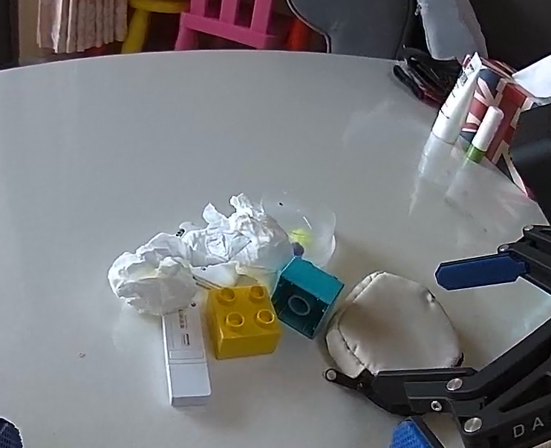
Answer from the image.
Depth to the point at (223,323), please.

About 21.6 cm

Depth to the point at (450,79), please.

About 59.5 cm

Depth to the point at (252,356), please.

About 22.9 cm

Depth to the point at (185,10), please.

About 123.9 cm

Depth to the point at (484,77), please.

About 48.2 cm

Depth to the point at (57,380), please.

About 18.9 cm

